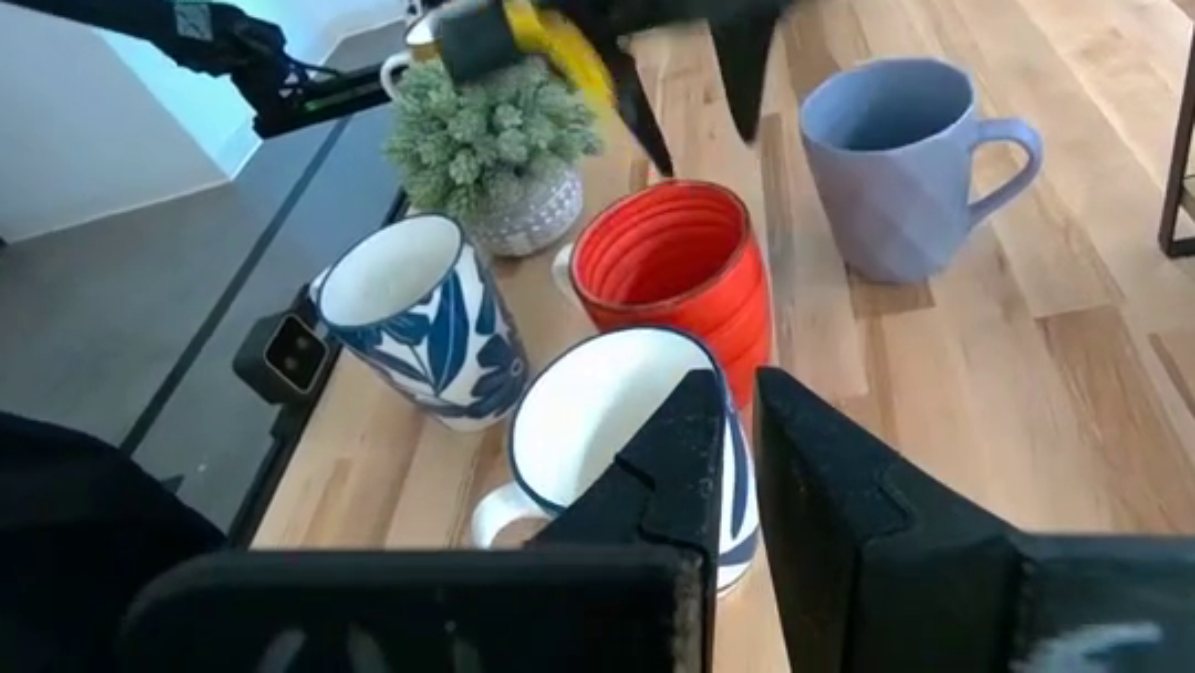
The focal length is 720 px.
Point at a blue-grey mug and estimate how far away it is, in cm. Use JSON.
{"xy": [879, 167], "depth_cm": 34.5}
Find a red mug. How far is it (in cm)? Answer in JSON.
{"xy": [662, 262], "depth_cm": 37.9}
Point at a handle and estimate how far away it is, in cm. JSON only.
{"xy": [505, 505], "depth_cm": 26.3}
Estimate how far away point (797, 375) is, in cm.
38.5
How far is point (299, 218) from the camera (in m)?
2.617
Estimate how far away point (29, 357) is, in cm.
249.0
